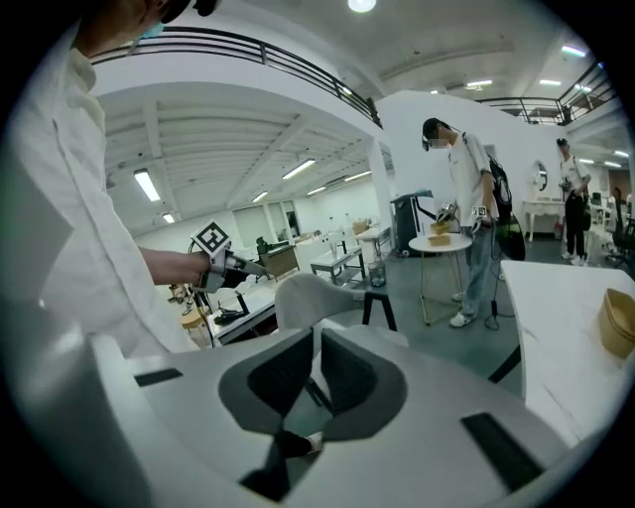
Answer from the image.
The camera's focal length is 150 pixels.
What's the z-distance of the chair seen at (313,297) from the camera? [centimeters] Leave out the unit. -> 74
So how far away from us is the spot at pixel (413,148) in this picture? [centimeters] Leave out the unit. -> 260
